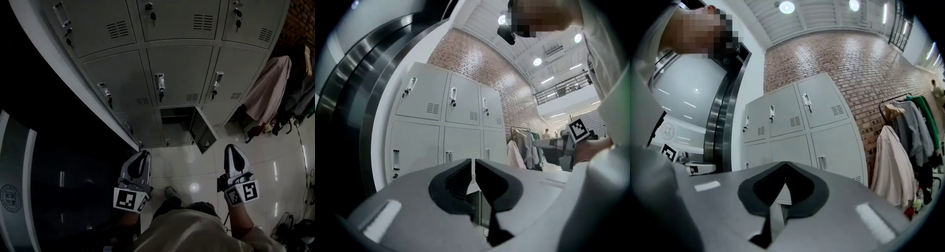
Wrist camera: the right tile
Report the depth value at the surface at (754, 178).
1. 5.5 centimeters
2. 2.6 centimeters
1
